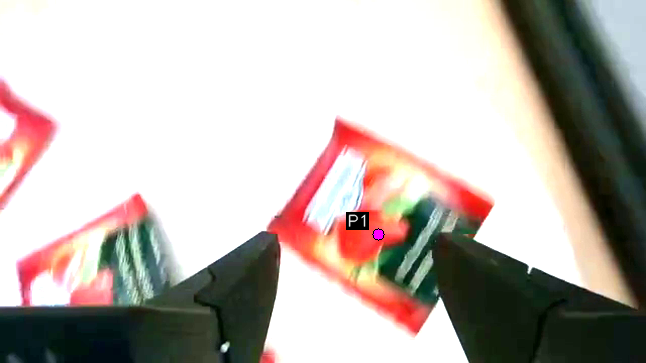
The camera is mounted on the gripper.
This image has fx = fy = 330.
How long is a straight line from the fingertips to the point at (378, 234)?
3.0cm
